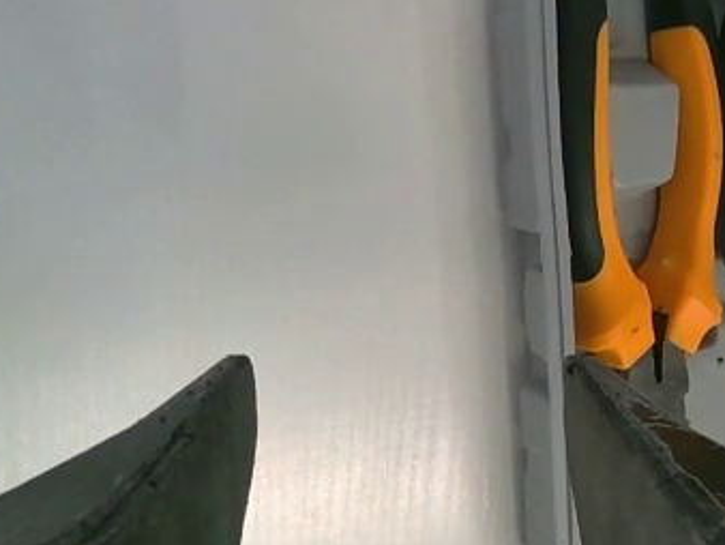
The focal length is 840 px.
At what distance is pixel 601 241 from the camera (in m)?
0.22

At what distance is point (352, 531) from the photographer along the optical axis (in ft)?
0.74

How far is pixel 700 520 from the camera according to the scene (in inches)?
3.03

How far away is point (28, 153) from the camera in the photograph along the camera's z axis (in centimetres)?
18.5

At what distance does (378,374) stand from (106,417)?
0.226ft

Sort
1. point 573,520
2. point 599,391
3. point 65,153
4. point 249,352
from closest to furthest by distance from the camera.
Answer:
point 599,391 < point 65,153 < point 249,352 < point 573,520

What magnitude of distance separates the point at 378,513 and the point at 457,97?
0.12 metres

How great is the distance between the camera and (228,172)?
0.20 m

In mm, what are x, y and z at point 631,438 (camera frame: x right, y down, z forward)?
(33, 21, 101)

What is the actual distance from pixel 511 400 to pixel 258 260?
86 mm

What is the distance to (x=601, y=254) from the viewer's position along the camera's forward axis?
8.63 inches

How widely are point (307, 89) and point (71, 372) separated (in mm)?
87

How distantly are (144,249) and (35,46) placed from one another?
0.05 m

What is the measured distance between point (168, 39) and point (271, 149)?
0.03m

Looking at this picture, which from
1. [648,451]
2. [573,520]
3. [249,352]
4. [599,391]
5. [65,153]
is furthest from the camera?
[573,520]

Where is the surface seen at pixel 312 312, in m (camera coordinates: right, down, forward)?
(-0.012, 0.010, 0.214)

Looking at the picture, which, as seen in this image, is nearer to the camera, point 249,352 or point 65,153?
point 65,153

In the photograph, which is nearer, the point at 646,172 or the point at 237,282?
the point at 237,282

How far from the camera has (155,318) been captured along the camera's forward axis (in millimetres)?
199

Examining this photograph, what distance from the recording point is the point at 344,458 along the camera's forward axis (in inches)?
8.74

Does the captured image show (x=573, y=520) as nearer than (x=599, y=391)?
No

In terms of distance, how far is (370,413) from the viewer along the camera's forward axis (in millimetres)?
223

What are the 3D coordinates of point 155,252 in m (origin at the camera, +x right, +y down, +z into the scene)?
(-0.048, -0.005, 0.197)
